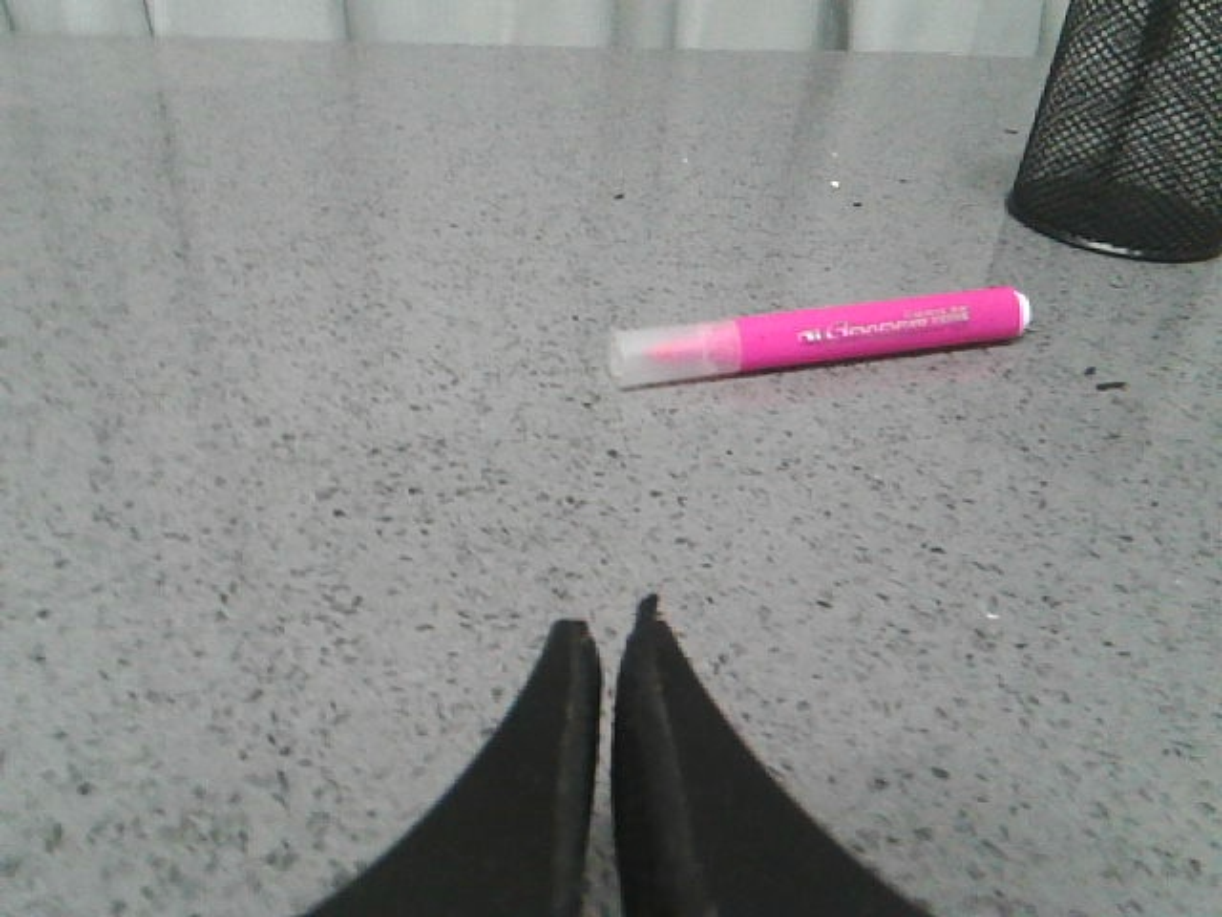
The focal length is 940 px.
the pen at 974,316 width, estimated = 0.6in.
